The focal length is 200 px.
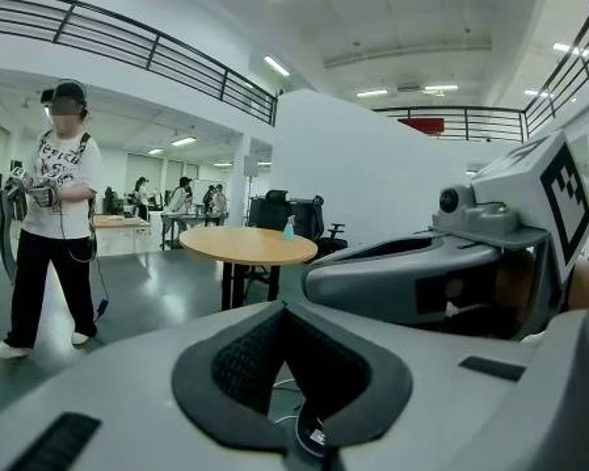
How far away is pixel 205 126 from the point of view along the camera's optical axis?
3313mm

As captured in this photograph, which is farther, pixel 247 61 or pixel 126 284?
pixel 247 61

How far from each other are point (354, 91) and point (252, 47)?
15.263 feet

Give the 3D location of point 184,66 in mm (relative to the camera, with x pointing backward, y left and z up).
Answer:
(-2359, 1883, 2855)

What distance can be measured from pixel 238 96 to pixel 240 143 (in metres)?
1.11

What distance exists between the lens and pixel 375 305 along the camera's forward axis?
10.5cm

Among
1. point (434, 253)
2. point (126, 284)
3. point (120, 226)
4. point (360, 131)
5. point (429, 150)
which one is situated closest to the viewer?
point (434, 253)

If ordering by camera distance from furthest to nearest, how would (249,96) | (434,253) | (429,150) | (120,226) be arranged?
(249,96)
(429,150)
(120,226)
(434,253)

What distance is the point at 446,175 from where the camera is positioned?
2.77m

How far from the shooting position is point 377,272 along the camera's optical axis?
0.10 m

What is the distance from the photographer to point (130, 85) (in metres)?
1.81

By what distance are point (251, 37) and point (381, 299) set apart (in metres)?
5.62

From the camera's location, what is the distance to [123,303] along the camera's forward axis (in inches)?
56.94

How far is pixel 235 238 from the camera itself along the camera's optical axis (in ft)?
4.63

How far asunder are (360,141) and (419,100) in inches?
212.36

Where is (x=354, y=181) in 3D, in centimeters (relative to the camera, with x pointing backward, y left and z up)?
(-342.1, -109.6, 94.9)

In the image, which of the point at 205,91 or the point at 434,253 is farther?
the point at 205,91

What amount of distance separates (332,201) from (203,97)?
3061 mm

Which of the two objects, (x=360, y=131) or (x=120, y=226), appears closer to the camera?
(x=120, y=226)

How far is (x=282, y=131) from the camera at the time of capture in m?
4.10

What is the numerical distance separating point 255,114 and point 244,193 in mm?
1982

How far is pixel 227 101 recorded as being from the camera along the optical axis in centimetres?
325.6

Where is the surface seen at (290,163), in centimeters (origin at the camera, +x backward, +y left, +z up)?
(-403.4, 7.5, 153.3)
